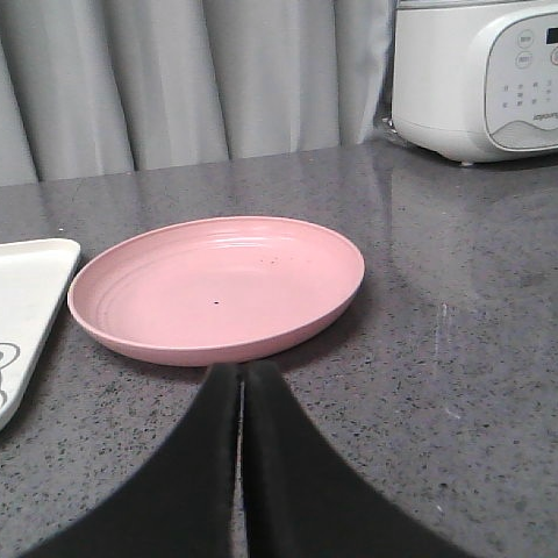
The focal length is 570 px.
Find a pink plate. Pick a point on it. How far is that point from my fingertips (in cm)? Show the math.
Where the fingertips would meet: at (244, 406), depth ≈ 12.0 cm
Pink plate: at (227, 290), depth ≈ 41.2 cm
Forward = object depth − fingertip depth = 41.2 − 12.0 = 29.2 cm
Right of the fingertips ≈ -1.2 cm
Down from the fingertips ≈ -1.0 cm
Straight-line distance = √(forward² + right² + down²) = √(29.2² + (-1.2)² + (-1.0)²) = 29.2 cm
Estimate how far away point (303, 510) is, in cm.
6.7
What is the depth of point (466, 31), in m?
0.575
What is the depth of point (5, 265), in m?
0.491
